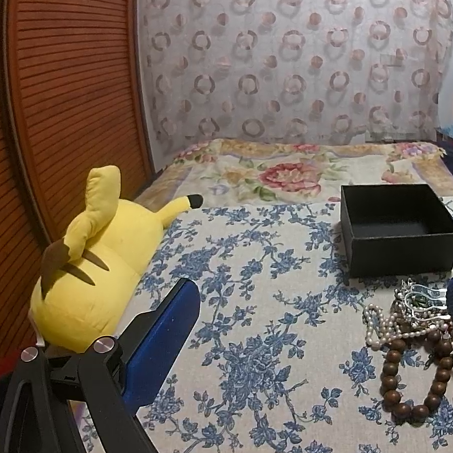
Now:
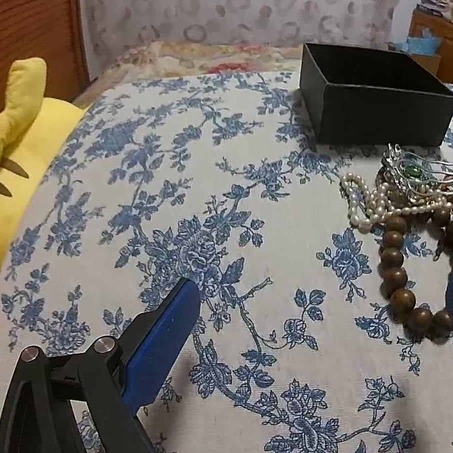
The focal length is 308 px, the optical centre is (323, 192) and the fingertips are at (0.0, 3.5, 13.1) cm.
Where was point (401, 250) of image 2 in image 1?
[398, 363]
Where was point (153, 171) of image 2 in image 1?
[226, 298]
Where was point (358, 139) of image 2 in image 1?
[382, 272]
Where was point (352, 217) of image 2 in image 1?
[367, 339]
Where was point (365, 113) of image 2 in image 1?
[384, 255]
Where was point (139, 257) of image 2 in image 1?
[219, 360]
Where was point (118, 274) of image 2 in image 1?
[204, 370]
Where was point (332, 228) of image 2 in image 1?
[353, 347]
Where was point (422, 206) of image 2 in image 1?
[419, 331]
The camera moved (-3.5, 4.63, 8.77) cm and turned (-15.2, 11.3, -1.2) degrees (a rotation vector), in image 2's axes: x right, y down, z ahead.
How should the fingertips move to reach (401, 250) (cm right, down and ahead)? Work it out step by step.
In image 1: (398, 363)
Lens distortion: too large to triangulate
Estimated depth ~ 18.4 cm
Right of the camera = (x - centre x) * depth / focal length = (401 - 323) * 18.4 / 308 = 4.7 cm
Down from the camera = (y - centre y) * depth / focal length = (250 - 192) * 18.4 / 308 = 3.5 cm
Offset = (right, down, depth) - fingertips = (4.7, 3.5, 18.4) - (0.0, 3.5, 13.1) = (4.7, 0.0, 5.3) cm
Would the fingertips close on that exact spot? no
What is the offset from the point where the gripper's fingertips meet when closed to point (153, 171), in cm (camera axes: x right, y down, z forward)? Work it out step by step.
In image 1: (226, 298)
Lens distortion: too large to triangulate
Estimated depth ~ 21.2 cm
Right of the camera ~ -13.2 cm
Down from the camera ~ -1.6 cm
Offset = (right, down, depth) - fingertips = (-13.2, -1.6, 21.2) - (0.0, 3.5, 13.1) = (-13.2, -5.1, 8.1) cm
Would the fingertips close on that exact spot? no
